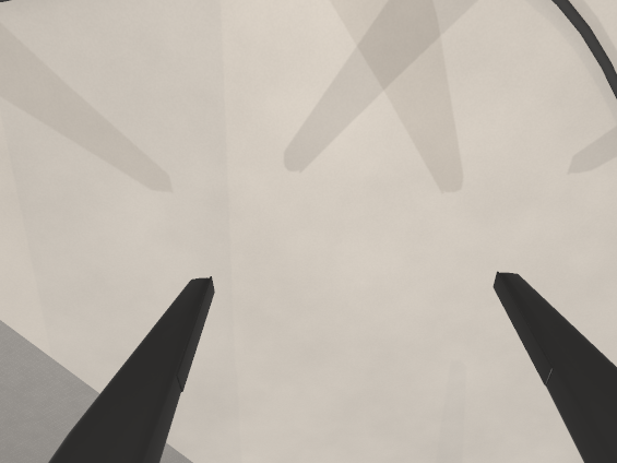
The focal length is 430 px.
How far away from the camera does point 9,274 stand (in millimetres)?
203

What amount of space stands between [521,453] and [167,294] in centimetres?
23.1

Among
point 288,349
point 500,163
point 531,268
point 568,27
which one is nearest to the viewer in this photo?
point 568,27

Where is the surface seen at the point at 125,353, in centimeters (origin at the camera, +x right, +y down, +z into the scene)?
(-9.6, 6.4, 22.7)

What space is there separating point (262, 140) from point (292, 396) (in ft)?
0.488

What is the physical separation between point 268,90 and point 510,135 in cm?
9.2

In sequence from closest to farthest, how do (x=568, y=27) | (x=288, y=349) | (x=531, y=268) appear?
(x=568, y=27) < (x=531, y=268) < (x=288, y=349)

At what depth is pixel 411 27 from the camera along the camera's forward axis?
0.141m

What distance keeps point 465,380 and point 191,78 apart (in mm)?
199

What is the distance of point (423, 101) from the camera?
0.153 meters

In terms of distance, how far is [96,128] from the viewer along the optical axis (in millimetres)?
164

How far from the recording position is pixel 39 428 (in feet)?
5.470

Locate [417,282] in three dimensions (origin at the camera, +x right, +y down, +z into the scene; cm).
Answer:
(5.0, 2.3, 19.5)

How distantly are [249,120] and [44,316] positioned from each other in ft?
0.483

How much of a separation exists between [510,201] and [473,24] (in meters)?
0.071

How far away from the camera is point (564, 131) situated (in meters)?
0.156

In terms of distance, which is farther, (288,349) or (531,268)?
(288,349)

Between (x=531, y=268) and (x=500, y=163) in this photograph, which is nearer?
(x=500, y=163)

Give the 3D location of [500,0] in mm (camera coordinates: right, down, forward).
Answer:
(62, -75, 136)

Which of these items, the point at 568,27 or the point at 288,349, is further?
the point at 288,349

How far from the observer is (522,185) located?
0.168 meters

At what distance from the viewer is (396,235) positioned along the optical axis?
183 mm

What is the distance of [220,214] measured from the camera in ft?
0.596
